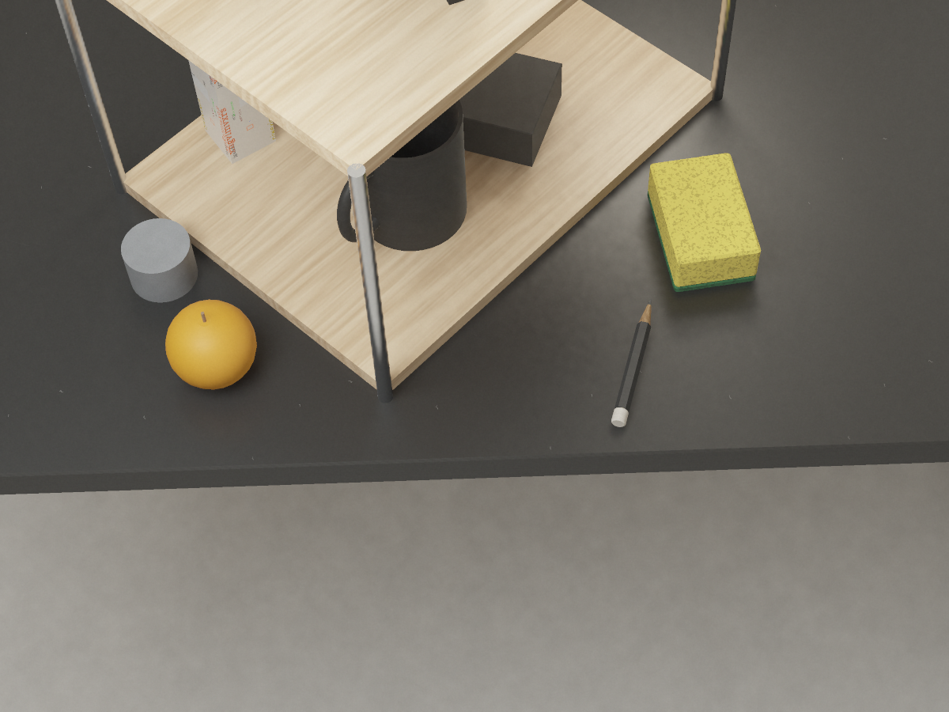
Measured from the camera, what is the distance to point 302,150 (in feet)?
4.527

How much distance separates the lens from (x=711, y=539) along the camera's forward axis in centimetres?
218.9

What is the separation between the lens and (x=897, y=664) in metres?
2.089

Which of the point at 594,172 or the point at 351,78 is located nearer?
the point at 351,78

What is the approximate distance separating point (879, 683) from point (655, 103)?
3.187 feet

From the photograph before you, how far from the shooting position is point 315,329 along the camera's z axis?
4.212 feet

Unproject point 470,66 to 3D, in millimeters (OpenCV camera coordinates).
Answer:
(-2, -184, 1090)

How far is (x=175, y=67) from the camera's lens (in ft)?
4.759

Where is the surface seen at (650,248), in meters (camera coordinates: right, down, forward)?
(0.137, -0.084, 1.334)

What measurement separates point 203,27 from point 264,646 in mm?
1163

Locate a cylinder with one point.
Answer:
[159,260]

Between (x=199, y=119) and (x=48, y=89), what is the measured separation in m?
0.143

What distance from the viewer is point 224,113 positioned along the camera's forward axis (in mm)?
1325

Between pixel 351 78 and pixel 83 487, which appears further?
pixel 83 487

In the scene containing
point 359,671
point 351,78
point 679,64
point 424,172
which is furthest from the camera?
point 359,671

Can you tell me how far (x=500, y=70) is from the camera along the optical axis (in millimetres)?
1368

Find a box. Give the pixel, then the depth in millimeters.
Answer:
(512, 109), 1345 millimeters

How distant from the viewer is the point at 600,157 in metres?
1.369

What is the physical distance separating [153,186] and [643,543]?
102.1cm
